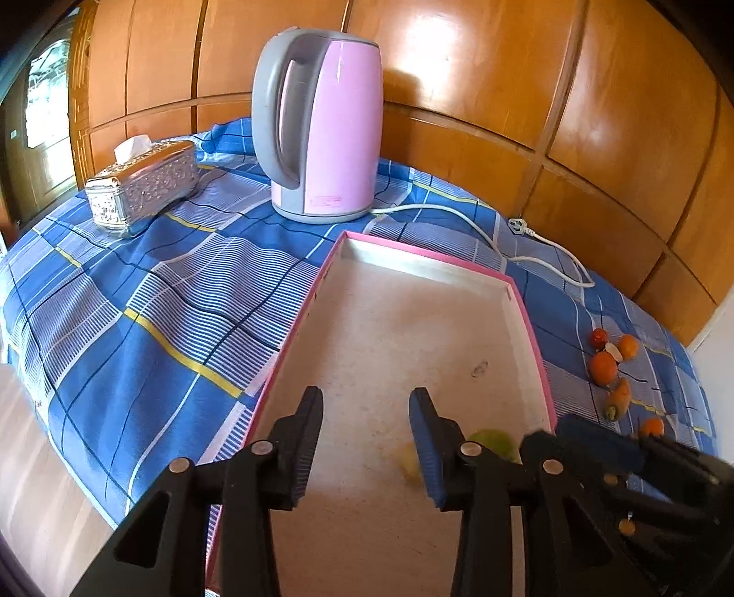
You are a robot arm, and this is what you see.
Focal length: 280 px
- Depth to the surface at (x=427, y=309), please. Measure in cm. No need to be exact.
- Looks like 25 centimetres.
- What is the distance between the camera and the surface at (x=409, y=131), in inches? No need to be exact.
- The surface at (x=409, y=131) sits about 16 inches away.
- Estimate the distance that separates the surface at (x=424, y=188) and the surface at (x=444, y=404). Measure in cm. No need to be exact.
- The distance is about 39 centimetres.
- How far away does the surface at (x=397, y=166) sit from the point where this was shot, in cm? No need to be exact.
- 43 centimetres, roughly.
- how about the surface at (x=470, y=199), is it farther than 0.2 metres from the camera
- yes
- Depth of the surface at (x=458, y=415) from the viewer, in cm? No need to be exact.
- Depth: 18 centimetres.
